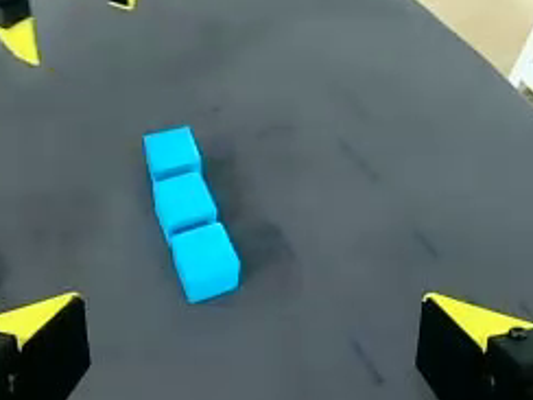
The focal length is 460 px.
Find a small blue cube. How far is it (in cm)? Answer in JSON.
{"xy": [204, 254], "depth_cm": 23.9}
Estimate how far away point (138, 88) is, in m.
0.363
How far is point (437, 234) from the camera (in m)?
0.295
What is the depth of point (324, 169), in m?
0.326
